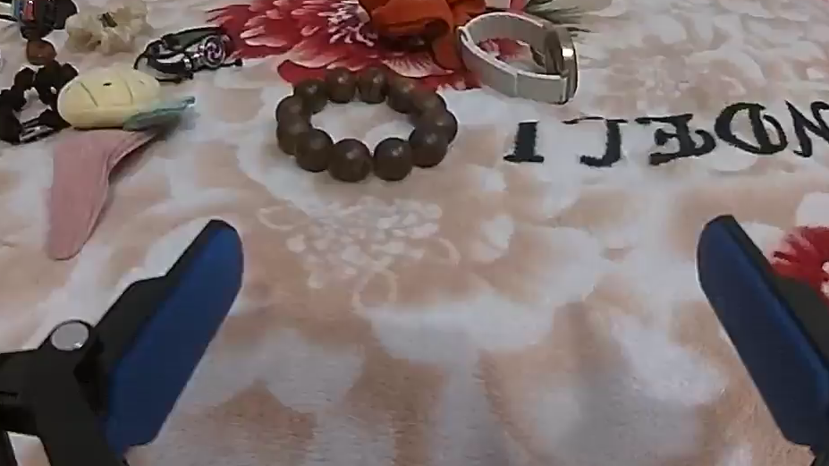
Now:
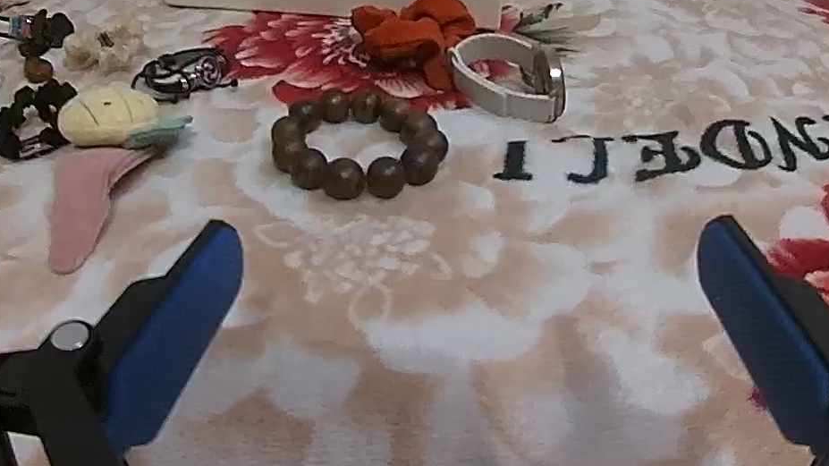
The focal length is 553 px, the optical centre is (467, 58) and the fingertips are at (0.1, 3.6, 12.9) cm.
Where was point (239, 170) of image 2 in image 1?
[242, 151]
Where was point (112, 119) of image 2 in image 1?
[112, 100]
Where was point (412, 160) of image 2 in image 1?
[420, 141]
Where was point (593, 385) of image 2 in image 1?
[606, 377]
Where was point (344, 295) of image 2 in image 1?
[349, 282]
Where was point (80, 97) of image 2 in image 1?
[80, 78]
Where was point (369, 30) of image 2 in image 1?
[377, 9]
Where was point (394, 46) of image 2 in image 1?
[402, 24]
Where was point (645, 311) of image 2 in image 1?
[659, 299]
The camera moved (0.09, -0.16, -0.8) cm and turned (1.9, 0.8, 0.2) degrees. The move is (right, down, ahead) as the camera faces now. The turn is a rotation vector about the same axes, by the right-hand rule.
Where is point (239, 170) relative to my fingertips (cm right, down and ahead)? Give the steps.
Match in image 1: (242, 151)
Lens distortion: too large to triangulate
Depth ~ 26.1 cm
Right of the camera ~ -11.7 cm
Down from the camera ~ 5.7 cm
From the fingertips = (right, down, depth) - fingertips = (-11.7, 5.7, 26.1) - (0.1, 3.6, 12.9) = (-11.8, 2.1, 13.2) cm
Between the fingers? no
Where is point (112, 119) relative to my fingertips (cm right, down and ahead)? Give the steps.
Match in image 1: (112, 100)
Lens distortion: too large to triangulate
Depth ~ 23.3 cm
Right of the camera ~ -17.7 cm
Down from the camera ~ 3.0 cm
From the fingertips = (right, down, depth) - fingertips = (-17.7, 3.0, 23.3) - (0.1, 3.6, 12.9) = (-17.8, -0.6, 10.4) cm
Between the fingers? no
